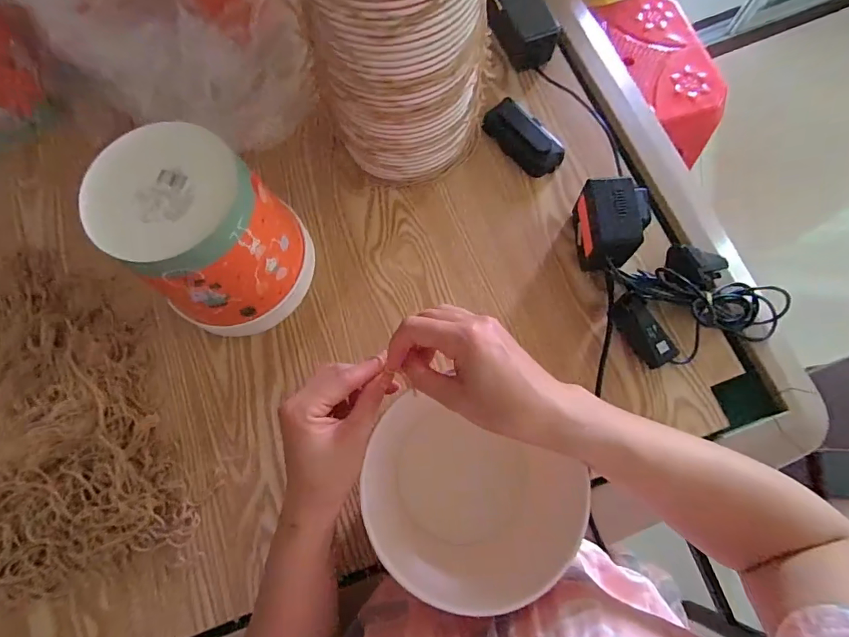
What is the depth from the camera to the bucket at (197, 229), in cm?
42.4
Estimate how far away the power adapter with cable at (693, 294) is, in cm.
45.8
